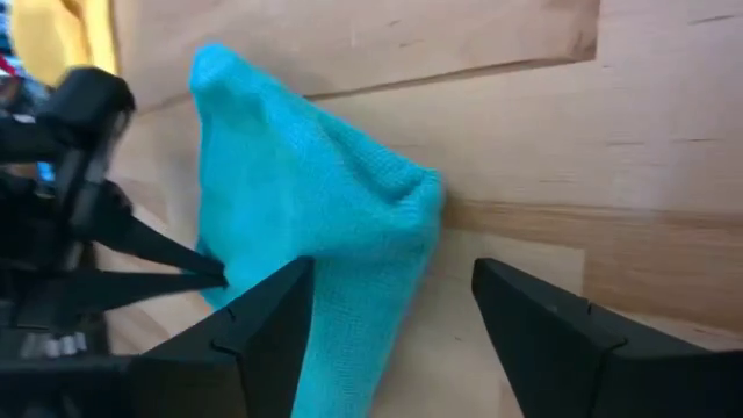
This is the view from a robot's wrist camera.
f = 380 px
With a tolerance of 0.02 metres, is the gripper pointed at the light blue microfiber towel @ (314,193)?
no
